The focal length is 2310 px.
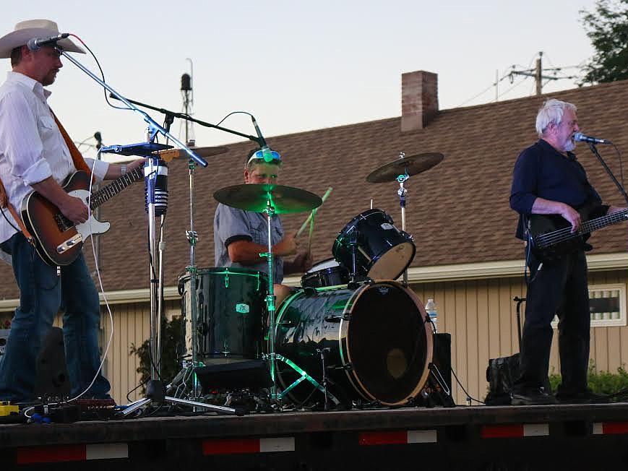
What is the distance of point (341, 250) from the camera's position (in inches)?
608

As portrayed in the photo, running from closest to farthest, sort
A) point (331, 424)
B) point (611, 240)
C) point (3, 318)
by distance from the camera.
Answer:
point (331, 424) → point (611, 240) → point (3, 318)

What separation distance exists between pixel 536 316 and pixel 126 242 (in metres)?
30.3

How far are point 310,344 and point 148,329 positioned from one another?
27.1 m

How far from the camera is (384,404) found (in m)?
13.5

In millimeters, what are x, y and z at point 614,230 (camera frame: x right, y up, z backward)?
(4017, 72, -30914)

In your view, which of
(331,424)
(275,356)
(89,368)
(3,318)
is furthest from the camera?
(3,318)

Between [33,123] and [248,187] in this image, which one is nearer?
[33,123]

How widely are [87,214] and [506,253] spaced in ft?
67.7

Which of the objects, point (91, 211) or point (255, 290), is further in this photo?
point (255, 290)

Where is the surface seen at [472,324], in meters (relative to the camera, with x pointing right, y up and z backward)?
(2.27, -1.28, -33.18)

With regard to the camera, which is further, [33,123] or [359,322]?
[359,322]

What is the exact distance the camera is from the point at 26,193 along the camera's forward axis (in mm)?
11229

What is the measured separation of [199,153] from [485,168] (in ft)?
75.2

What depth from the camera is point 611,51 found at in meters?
66.4

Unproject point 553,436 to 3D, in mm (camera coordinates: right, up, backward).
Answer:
(1250, -1052, -12091)

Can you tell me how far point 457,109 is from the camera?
138 ft

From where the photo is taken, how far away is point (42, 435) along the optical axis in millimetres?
8229

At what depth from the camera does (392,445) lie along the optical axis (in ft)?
35.4

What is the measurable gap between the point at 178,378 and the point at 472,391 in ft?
64.1

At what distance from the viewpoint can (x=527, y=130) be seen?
37.7 metres

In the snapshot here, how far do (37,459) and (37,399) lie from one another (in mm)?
3211

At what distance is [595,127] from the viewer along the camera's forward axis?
36179 mm
